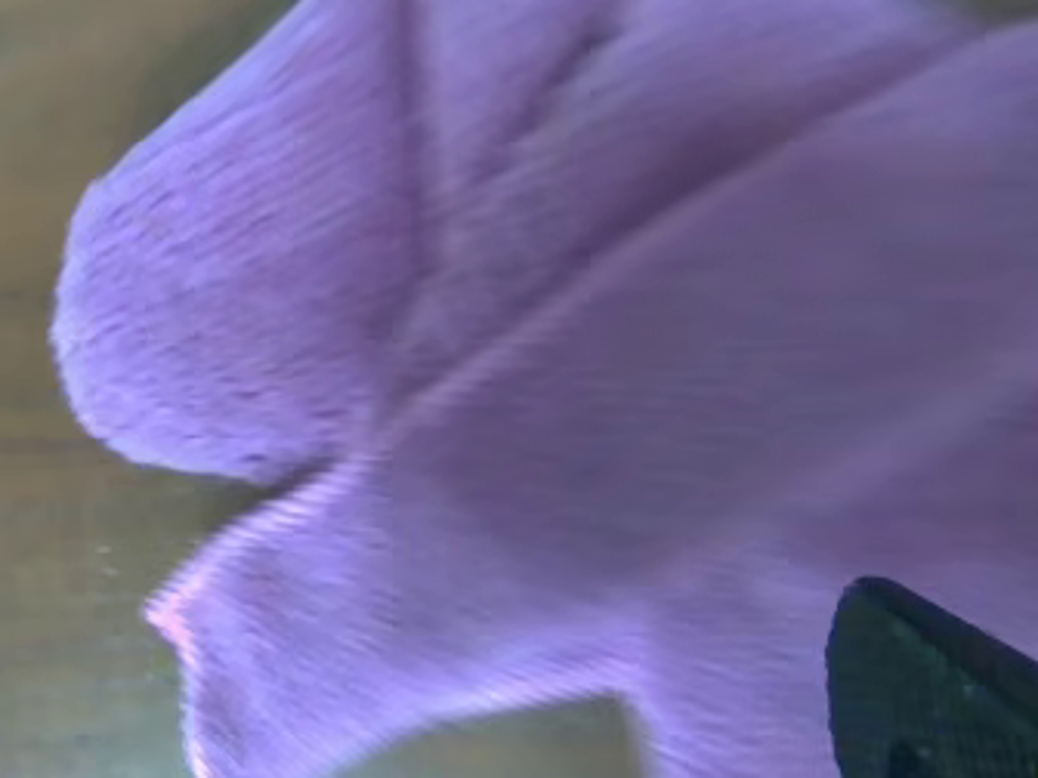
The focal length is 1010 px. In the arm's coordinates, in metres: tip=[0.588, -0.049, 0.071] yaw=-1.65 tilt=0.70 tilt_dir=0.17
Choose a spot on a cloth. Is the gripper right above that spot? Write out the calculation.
Cloth: at (644, 365)
Spot straight below the gripper: (469, 619)
Gap right in the picture ~ 0.029 m
Gap up in the picture ~ 0.039 m
Picture right, in the arm's axes = (cos(yaw), sin(yaw)) = (cos(-1.65), sin(-1.65)) = (-0.079, -0.997)
Picture up, in the arm's axes = (-sin(yaw), cos(yaw)) = (0.997, -0.079)
Move = gap right * picture right + gap up * picture up = 0.029 * (-0.079, -0.997) + 0.039 * (0.997, -0.079) = (0.037, -0.032) m
Goal = tip + move = (0.588, -0.049) + (0.037, -0.032) = (0.625, -0.081) m
Distance to move = sqrt(0.037**2 + (-0.032)**2) = 0.049 m
Lined up (within 0.02 m)? 0.049 >= 0.02, so no
